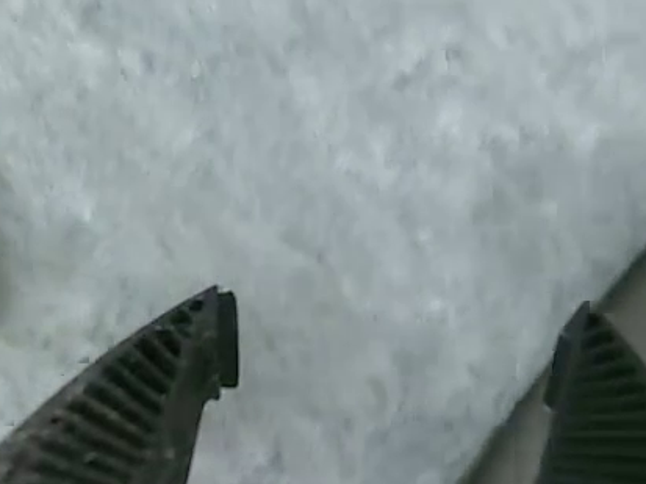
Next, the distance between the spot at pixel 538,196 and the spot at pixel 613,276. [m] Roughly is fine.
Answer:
about 0.04 m
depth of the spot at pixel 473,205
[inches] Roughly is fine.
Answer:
about 8 in
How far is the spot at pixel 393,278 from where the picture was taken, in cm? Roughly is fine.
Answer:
about 23 cm
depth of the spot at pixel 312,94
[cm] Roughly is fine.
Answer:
about 20 cm
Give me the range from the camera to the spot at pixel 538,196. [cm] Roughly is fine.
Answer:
about 21 cm
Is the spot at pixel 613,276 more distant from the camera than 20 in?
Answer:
nope
